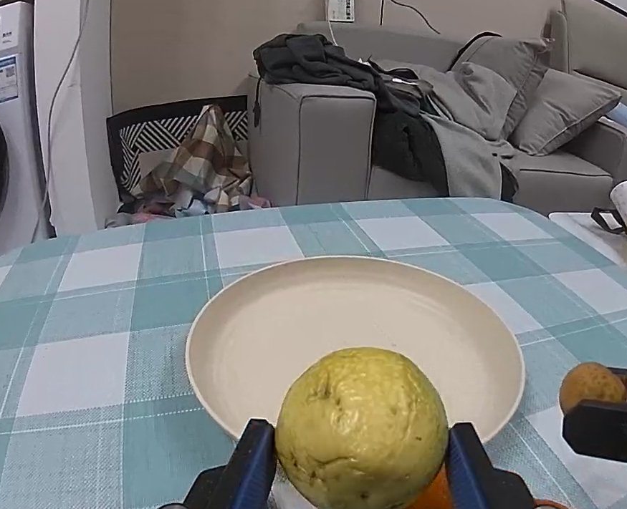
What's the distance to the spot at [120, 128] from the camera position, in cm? Approx. 141.6 cm
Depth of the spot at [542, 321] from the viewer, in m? Approx. 0.312 m
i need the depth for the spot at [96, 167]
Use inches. Approx. 45.9 in
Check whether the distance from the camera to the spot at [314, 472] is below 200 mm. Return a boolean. True
